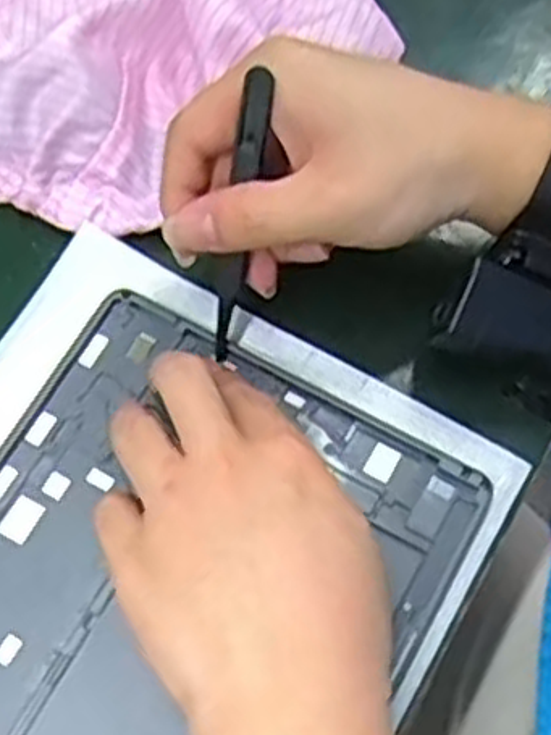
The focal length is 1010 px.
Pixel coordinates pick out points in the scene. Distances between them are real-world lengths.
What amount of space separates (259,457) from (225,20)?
19.3cm

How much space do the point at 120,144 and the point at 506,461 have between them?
0.657ft

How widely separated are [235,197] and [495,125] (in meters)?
0.092

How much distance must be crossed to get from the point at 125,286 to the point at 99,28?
0.106 m

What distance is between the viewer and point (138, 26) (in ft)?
1.427

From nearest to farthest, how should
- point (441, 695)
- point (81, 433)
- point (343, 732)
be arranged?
point (343, 732)
point (81, 433)
point (441, 695)

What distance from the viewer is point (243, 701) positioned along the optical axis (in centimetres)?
26.7

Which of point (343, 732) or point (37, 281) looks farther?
point (37, 281)

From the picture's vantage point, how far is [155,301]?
0.409 m

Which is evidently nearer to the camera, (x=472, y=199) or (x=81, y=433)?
(x=472, y=199)

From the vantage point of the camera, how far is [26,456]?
0.382m

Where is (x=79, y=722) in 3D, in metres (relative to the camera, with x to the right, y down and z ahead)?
(-0.067, 0.122, 0.343)

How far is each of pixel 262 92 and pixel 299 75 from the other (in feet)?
0.044

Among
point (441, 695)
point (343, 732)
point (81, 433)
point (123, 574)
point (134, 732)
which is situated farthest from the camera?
point (441, 695)

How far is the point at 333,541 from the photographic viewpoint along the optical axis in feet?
0.985

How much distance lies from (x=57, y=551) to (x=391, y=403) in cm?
13.8

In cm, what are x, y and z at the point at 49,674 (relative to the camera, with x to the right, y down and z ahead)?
(-7.9, 10.7, 34.9)

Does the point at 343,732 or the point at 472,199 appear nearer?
the point at 343,732

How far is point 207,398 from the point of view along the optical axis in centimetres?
33.5

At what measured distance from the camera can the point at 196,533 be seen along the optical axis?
0.299 metres

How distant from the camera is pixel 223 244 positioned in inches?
14.04

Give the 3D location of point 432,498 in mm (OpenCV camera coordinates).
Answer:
(58, 49, 374)

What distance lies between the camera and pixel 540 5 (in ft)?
1.585
